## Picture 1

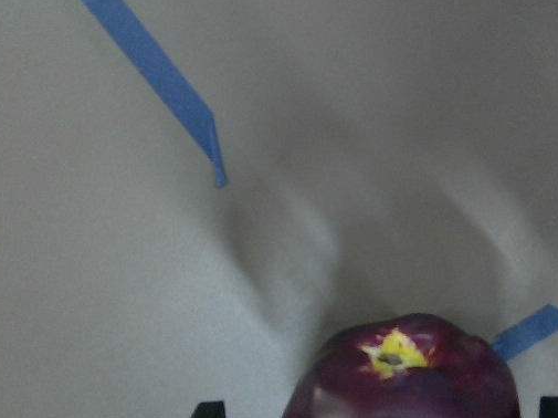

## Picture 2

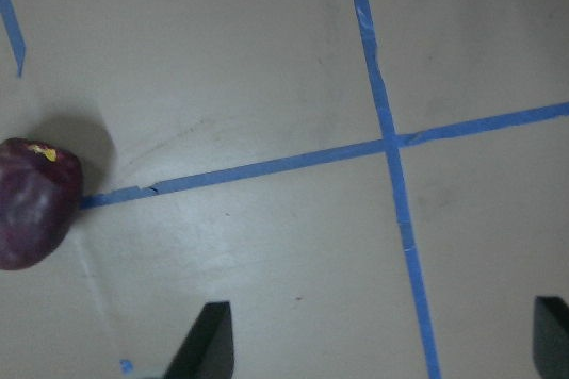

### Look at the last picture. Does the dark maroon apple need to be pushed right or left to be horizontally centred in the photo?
right

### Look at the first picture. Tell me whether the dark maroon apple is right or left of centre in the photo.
right

